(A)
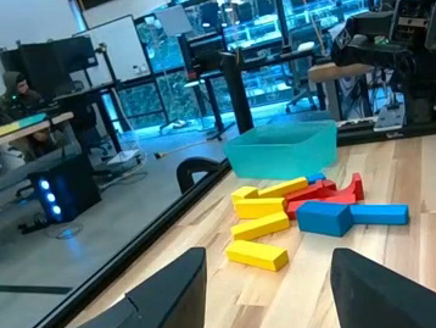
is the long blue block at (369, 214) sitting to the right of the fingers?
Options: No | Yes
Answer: Yes
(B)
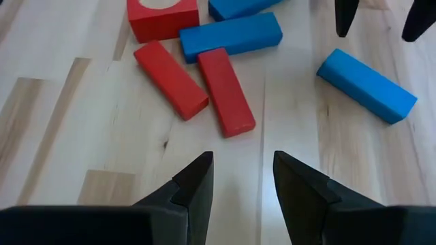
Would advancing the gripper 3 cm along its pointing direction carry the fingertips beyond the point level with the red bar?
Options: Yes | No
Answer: No
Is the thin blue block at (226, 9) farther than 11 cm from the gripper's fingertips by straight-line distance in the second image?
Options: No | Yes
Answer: Yes
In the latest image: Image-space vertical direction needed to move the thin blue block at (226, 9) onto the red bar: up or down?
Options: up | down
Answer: down
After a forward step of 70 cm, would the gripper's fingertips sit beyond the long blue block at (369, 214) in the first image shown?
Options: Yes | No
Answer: Yes
